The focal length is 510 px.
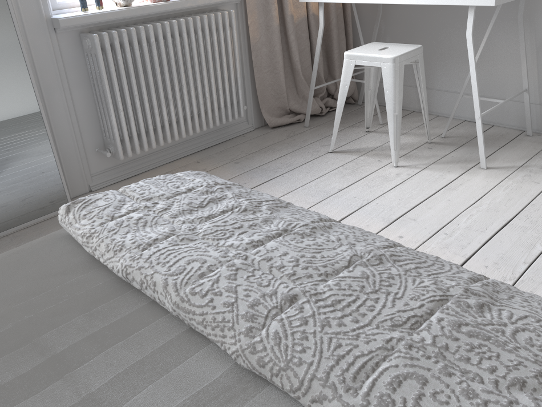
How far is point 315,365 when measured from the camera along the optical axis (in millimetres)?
570

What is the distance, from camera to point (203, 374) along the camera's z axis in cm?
63

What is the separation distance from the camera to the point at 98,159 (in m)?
2.53

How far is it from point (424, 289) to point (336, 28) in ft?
9.23

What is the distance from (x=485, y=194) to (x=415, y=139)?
0.73 meters

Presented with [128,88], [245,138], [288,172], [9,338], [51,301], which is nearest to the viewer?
[9,338]

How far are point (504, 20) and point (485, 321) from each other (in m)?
2.61

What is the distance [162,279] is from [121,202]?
1.02ft

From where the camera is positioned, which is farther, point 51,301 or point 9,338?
point 51,301

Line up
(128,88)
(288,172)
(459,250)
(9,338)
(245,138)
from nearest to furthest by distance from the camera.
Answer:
(9,338) < (459,250) < (128,88) < (288,172) < (245,138)

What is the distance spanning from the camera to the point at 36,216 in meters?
2.25

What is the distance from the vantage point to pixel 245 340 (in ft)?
2.05

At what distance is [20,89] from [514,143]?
2425 millimetres

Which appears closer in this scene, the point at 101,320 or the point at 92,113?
the point at 101,320

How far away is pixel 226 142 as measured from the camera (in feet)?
9.95

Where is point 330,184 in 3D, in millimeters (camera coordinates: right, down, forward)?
(283, -90, 2406)

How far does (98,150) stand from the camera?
2.50 m

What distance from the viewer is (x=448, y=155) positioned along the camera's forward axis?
8.61 ft

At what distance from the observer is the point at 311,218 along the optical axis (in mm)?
909

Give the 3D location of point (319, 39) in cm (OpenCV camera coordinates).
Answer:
(28, -93, 286)

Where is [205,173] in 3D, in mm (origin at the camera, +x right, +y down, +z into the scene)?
(-155, -71, 1187)

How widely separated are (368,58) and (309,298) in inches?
79.3
